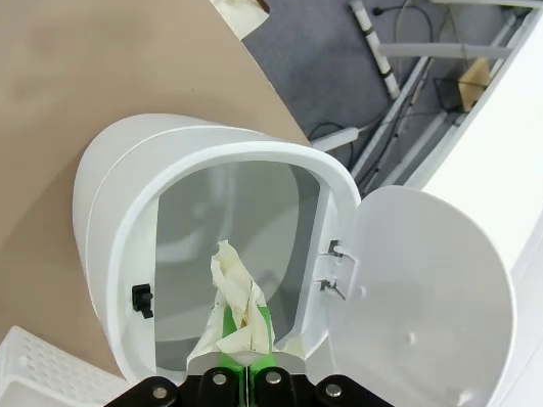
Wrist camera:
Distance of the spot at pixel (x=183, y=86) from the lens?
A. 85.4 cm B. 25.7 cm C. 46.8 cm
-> B
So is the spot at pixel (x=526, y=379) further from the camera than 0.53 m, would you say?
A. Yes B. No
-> A
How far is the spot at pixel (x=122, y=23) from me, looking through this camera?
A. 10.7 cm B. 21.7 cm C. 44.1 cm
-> B
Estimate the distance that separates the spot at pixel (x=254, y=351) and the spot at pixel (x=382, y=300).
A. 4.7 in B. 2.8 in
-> B
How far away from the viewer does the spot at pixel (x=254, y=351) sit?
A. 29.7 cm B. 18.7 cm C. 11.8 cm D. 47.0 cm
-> C
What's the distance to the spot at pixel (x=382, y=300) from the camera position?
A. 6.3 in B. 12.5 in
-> A
